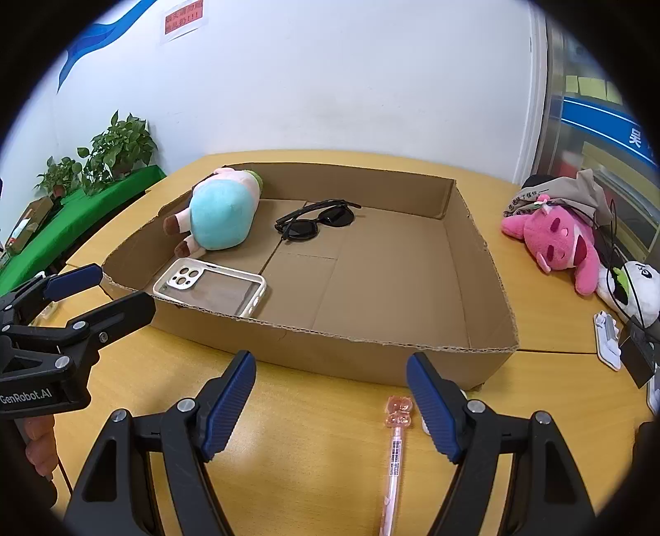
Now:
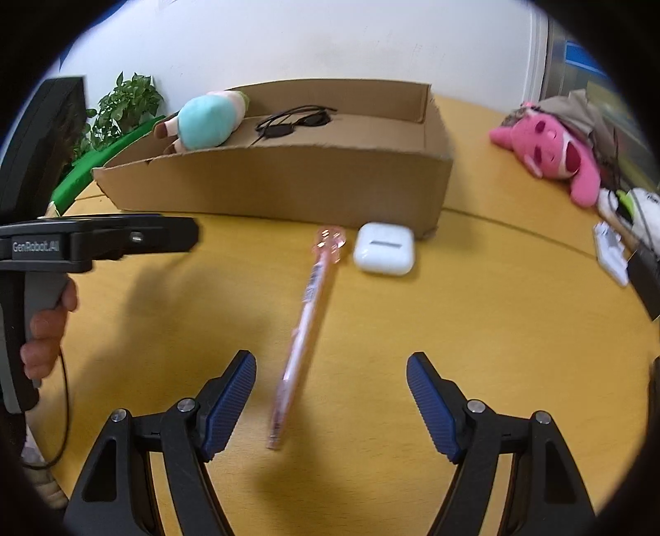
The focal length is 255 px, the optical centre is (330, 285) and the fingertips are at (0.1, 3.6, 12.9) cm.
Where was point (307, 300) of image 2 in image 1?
[393, 474]
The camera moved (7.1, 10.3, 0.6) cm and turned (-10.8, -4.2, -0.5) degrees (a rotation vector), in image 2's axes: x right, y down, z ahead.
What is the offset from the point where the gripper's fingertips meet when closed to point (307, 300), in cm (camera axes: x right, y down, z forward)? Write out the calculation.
Match in image 1: (393, 474)
Lens distortion: too large to triangulate
Estimated depth ≈ 16.2 cm
Right of the camera = (x - centre x) · depth / focal length = (307 - 330) · 16.2 / 255 = -1.5 cm
Down from the camera = (y - centre y) · depth / focal length = (300 - 285) · 16.2 / 255 = 1.0 cm
From the fingertips = (right, down, depth) - fingertips = (-1.5, 1.0, 16.2) - (0.1, 3.6, 12.9) = (-1.6, -2.6, 3.3) cm
Between the fingers? no
